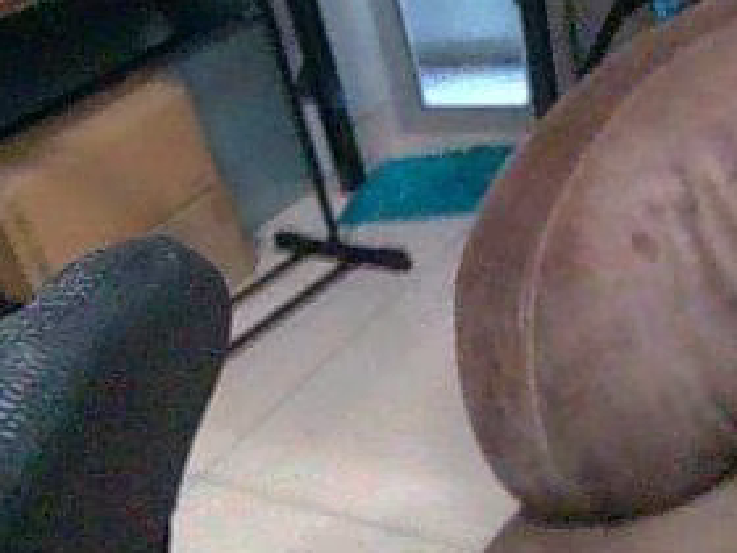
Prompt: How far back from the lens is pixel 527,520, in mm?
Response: 850 mm

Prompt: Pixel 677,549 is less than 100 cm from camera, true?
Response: Yes

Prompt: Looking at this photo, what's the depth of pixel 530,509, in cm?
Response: 83.5 cm

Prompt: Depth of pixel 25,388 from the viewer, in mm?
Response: 73 mm

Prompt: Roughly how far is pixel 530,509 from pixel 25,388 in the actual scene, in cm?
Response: 79.6 cm

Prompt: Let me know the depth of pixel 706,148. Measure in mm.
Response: 768 mm

